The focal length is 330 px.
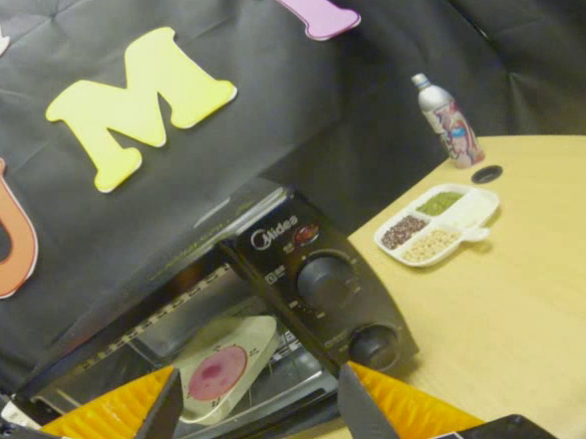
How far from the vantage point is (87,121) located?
54.2 cm

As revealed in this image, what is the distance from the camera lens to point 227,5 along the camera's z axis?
55.3cm

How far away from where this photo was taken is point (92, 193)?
0.56 meters

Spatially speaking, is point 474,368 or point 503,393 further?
point 474,368

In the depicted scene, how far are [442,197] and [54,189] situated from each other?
73.8cm

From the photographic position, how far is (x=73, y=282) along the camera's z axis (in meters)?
0.57

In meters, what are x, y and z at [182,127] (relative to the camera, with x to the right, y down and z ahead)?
(-0.209, -0.207, 0.580)

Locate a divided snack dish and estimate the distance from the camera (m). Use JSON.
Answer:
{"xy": [439, 225], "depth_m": 0.399}

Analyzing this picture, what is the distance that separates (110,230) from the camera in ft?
1.90

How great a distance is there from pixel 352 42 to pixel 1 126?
83.8cm

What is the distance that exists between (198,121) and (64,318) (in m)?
0.59

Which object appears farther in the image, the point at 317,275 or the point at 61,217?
the point at 61,217

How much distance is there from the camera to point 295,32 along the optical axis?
0.58 metres

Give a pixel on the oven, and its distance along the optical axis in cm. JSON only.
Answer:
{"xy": [326, 279], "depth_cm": 17.9}

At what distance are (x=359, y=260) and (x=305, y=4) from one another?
0.69 metres

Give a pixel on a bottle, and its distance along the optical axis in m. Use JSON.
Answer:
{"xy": [448, 121], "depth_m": 0.468}

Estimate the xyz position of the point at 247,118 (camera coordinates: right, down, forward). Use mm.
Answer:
(-83, -224, 596)

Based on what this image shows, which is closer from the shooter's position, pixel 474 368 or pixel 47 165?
pixel 474 368

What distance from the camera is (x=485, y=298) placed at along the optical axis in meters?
0.26

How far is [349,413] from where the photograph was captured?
0.12 meters
